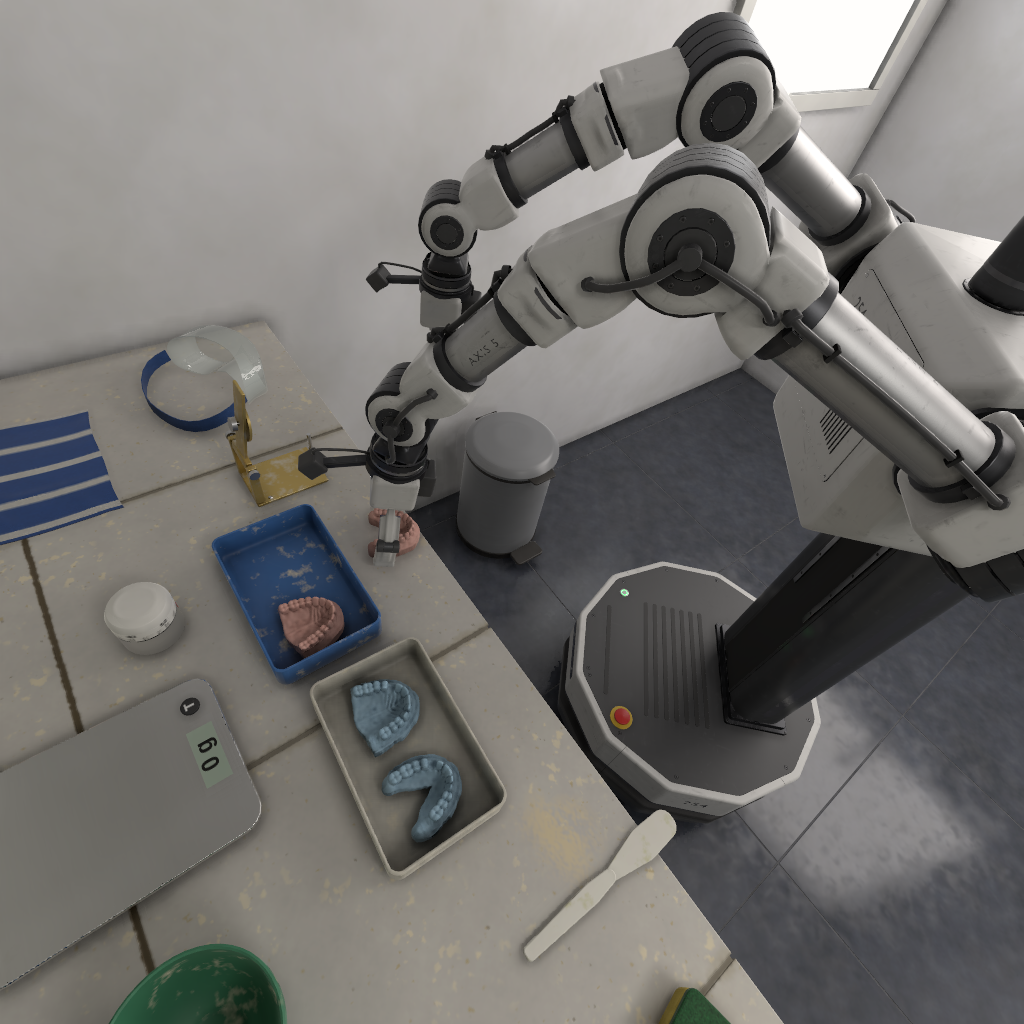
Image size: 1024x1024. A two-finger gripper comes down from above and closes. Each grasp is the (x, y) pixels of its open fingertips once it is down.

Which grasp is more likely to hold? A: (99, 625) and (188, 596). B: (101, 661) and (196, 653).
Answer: A

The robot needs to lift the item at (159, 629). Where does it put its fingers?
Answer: [[105, 642], [184, 596]]

